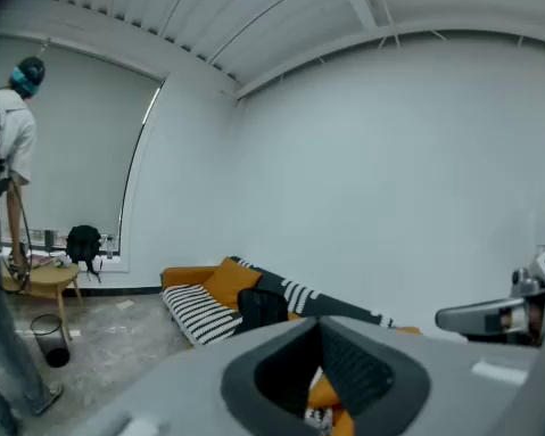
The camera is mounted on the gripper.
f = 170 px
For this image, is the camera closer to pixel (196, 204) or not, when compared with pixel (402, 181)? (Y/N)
N.
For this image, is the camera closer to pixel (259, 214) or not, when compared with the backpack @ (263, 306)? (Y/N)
N.
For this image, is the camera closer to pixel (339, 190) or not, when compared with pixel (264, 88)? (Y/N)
Y.
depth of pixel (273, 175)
1.53 m.
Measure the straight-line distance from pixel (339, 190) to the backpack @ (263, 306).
0.83 m.
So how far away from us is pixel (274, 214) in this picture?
1.44 m.
